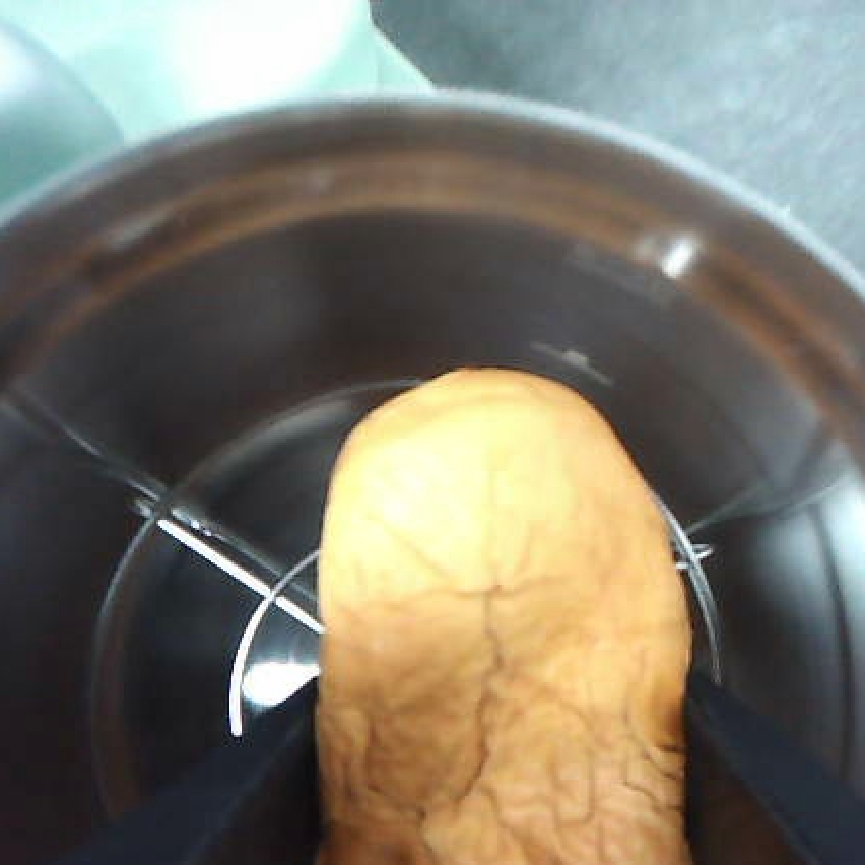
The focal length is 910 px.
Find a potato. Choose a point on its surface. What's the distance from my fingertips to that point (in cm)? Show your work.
Where the fingertips would meet: at (504, 703), depth ≈ 12.3 cm
Potato: at (502, 709), depth ≈ 10.0 cm
Ahead = object depth - fingertip depth = 10.0 - 12.3 = -2.3 cm
Right of the fingertips ≈ 0.0 cm
Down from the fingertips ≈ -0.5 cm
Total distance = √(ahead² + right² + down²) = √((-2.3)² + 0.0² + (-0.5)²) = 2.4 cm
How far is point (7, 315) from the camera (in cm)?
10.9
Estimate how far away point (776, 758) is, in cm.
9.5
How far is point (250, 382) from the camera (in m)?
0.140
